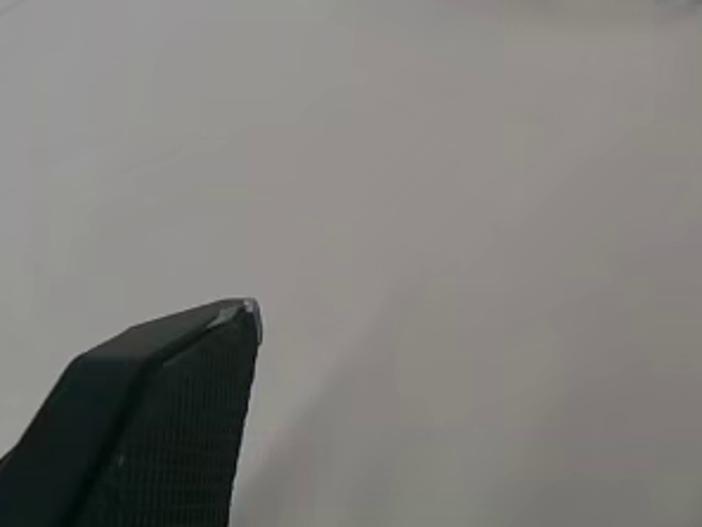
Q: Which is at less depth: the spot at (490, 497) or the spot at (533, 38)?
A: the spot at (490, 497)
Q: Which is at less depth: the spot at (379, 483) or the spot at (495, 10)?
A: the spot at (379, 483)
Q: Depth of the spot at (490, 495) from the viewer (cm)?
A: 15.6 cm
